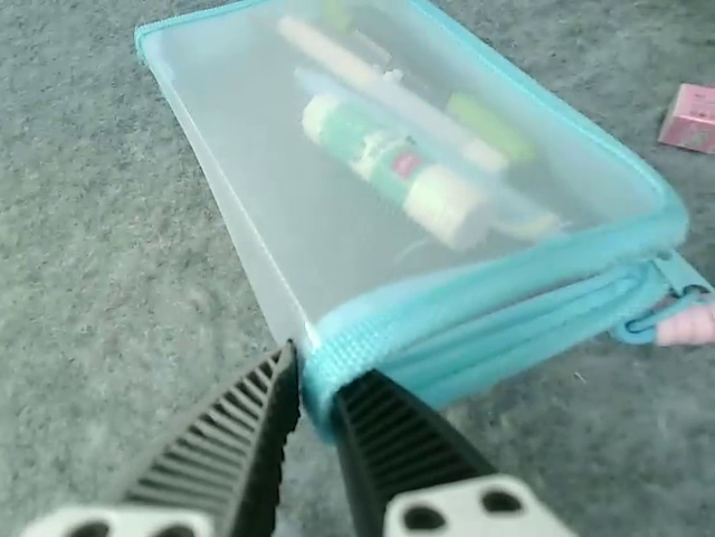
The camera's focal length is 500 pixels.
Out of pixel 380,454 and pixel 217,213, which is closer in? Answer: pixel 380,454
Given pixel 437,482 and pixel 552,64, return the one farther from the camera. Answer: pixel 552,64
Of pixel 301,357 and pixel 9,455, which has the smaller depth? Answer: pixel 301,357
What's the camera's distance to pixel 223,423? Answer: 93 mm
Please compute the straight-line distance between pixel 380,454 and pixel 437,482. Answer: 12 mm
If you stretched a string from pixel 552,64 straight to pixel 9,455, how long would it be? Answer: 268 mm
